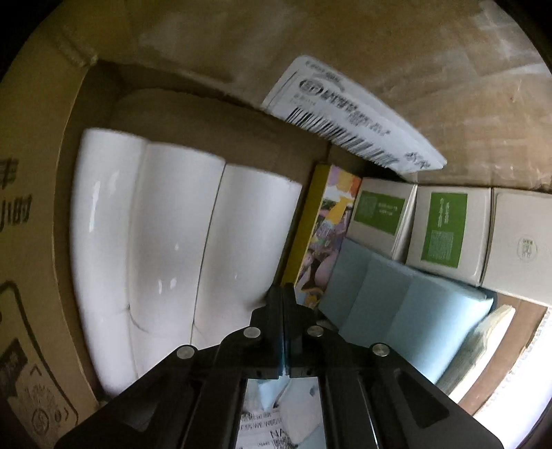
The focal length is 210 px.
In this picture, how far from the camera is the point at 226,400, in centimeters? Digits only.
4.8
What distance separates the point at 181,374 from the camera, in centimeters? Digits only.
5.9
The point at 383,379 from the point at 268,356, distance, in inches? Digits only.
1.8
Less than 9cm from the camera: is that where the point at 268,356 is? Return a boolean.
True
